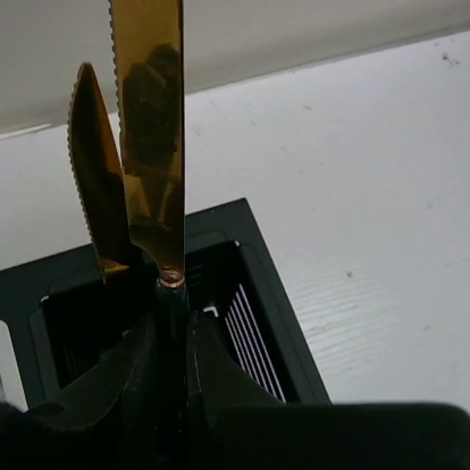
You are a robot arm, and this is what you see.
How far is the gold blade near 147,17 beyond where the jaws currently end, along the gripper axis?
1.6 cm forward.

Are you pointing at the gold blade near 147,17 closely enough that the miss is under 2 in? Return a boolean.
false

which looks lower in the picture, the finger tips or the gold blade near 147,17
The finger tips.

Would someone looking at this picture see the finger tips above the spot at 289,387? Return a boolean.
True.

